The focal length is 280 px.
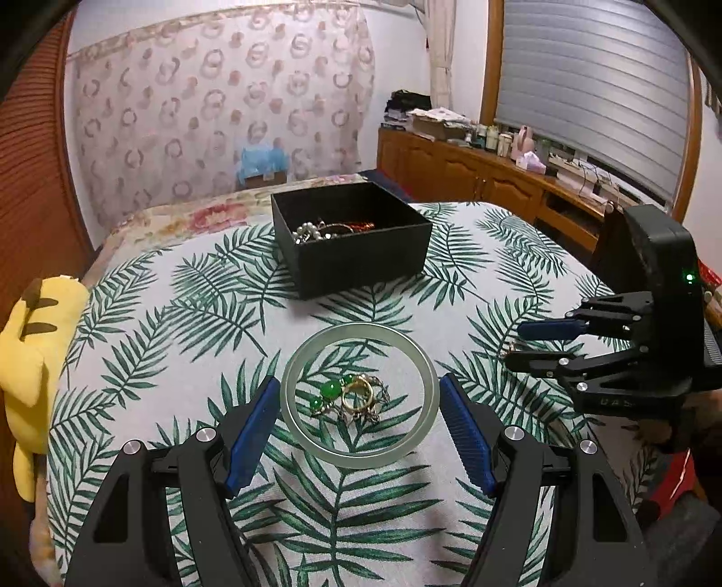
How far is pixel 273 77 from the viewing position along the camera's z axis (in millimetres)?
1381

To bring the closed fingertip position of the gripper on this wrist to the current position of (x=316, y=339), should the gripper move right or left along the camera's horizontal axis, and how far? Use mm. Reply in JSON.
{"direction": "left", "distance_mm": 21}

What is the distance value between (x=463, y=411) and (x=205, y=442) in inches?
3.37

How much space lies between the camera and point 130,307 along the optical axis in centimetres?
21.5

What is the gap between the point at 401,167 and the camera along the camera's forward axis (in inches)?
75.38

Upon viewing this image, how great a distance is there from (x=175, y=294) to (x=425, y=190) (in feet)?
6.05

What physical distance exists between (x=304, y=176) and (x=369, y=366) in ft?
6.97

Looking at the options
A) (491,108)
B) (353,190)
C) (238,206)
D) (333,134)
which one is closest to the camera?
(353,190)

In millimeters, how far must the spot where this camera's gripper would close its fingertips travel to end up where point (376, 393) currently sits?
51

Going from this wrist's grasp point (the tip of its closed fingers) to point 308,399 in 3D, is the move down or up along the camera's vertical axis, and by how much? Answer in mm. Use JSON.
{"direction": "down", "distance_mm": 24}

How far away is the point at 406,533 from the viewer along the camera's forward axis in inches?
4.28

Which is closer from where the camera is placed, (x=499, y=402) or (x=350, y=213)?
(x=499, y=402)

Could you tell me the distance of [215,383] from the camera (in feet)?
0.56

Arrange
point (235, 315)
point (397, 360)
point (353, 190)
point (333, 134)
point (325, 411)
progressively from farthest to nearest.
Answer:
point (333, 134), point (353, 190), point (235, 315), point (397, 360), point (325, 411)

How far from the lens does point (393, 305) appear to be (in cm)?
24.0

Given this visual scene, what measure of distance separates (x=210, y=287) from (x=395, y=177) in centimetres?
209.1

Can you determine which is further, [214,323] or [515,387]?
[214,323]

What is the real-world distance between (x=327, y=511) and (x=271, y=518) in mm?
31

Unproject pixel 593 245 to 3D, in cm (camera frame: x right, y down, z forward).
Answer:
(101.4, -27.1, 87.4)

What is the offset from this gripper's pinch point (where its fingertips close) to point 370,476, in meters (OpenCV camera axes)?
(0.005, 0.059, 0.004)

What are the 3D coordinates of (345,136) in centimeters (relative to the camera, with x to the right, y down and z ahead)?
(-11.8, -134.8, 189.0)

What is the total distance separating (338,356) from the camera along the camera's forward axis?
19.7 centimetres

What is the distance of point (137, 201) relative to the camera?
1.43 meters

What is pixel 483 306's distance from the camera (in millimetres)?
246

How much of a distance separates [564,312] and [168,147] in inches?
86.59

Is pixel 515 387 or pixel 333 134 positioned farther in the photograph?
pixel 333 134

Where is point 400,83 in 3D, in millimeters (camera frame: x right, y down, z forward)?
(325, -1857, 1734)
